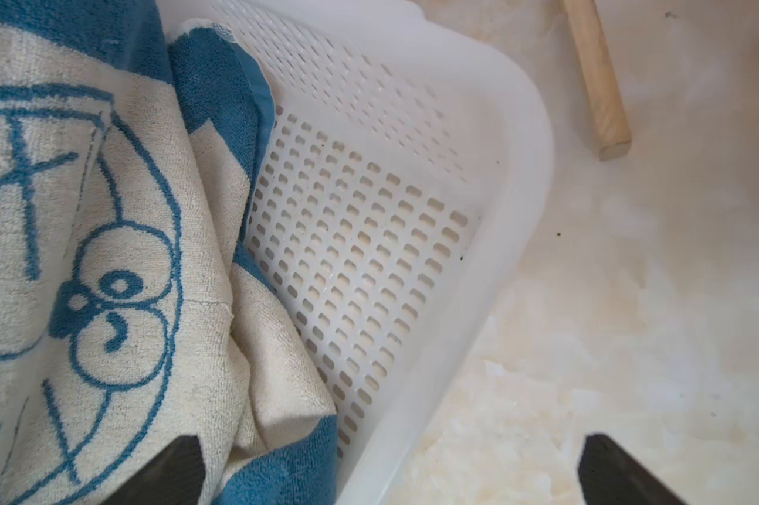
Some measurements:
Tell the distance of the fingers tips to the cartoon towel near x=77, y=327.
The cartoon towel is 6.8 inches away.
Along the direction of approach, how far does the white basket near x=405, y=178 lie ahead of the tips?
The white basket is 6.6 inches ahead.
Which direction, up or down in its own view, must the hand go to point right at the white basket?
Direction: up.
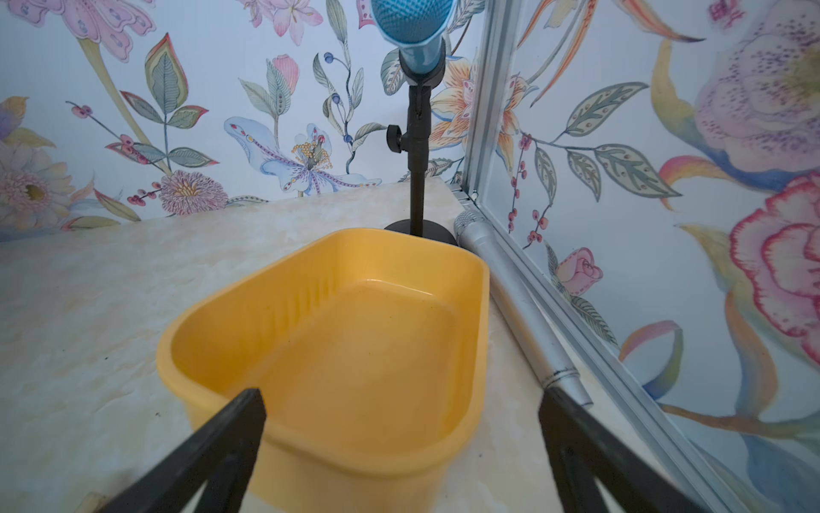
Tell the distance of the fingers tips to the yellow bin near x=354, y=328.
The yellow bin is 7.7 inches away.
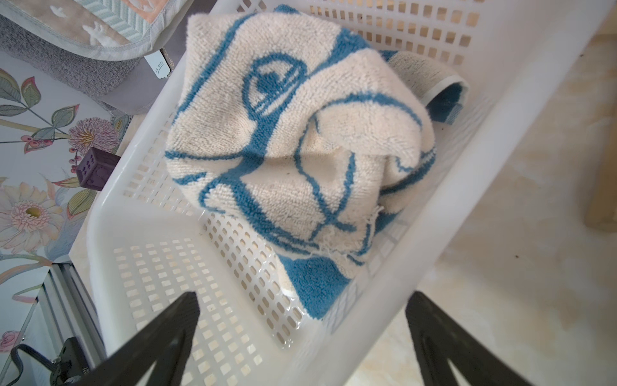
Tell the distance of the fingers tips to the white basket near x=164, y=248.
The white basket is 9.1 inches away.
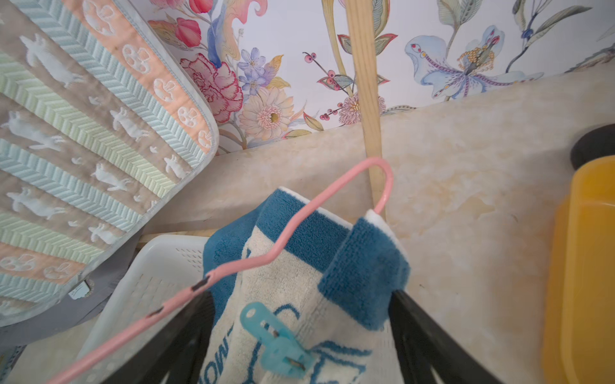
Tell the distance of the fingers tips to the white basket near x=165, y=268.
The white basket is 11.8 inches away.
